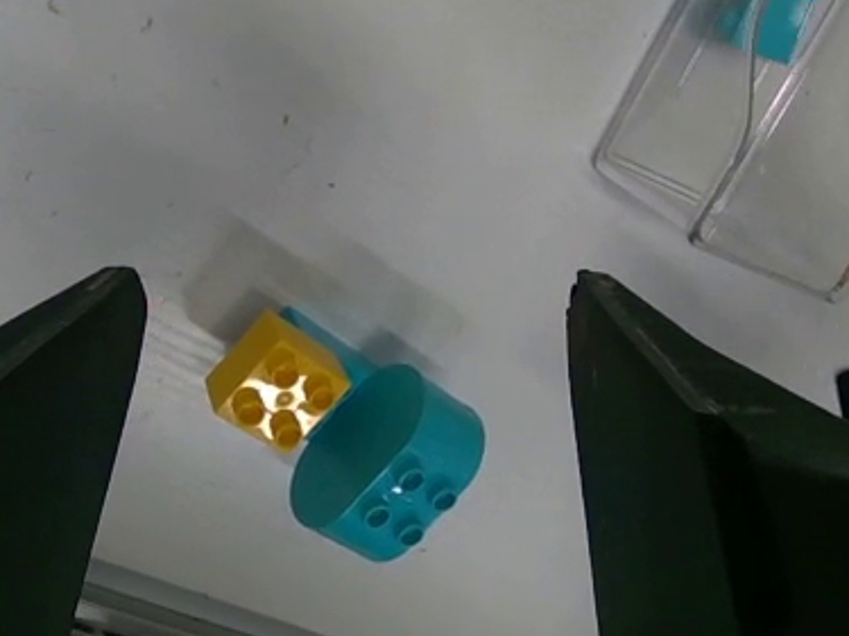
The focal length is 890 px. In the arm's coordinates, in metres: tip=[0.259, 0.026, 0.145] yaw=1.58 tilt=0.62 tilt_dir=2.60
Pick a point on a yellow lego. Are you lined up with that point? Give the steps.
Yellow lego: pixel (275, 379)
Where the gripper would land if lowered straight down: (197, 94)
Error right in the picture ≈ 0.012 m
Error up in the picture ≈ -0.081 m
Picture right, in the arm's axes = (cos(yaw), sin(yaw)) = (cos(1.58), sin(1.58)) = (-0.009, 1.000)
Picture up, in the arm's axes = (-sin(yaw), cos(yaw)) = (-1.000, -0.009)
Move = error right × picture right + error up × picture up = 0.012 × (-0.009, 1.000) + (-0.081) × (-1.000, -0.009) = (0.081, 0.013) m
New position = tip + move = (0.259, 0.026) + (0.081, 0.013) = (0.340, 0.039) m
Distance to move = √(0.081² + 0.013²) = 0.082 m
Lined up (within 0.02 m)? 0.082 ≥ 0.02, so no
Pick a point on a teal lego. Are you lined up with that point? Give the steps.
Teal lego: pixel (388, 462)
Where the gripper would land if lowered straight down: (197, 94)
Error right in the picture ≈ 0.043 m
Error up in the picture ≈ -0.108 m
Picture right, in the arm's axes = (cos(yaw), sin(yaw)) = (cos(1.58), sin(1.58)) = (-0.009, 1.000)
Picture up, in the arm's axes = (-sin(yaw), cos(yaw)) = (-1.000, -0.009)
Move = error right × picture right + error up × picture up = 0.043 × (-0.009, 1.000) + (-0.108) × (-1.000, -0.009) = (0.108, 0.044) m
New position = tip + move = (0.259, 0.026) + (0.108, 0.044) = (0.367, 0.070) m
Distance to move = √(0.108² + 0.044²) = 0.117 m
Lined up (within 0.02 m)? 0.117 ≥ 0.02, so no
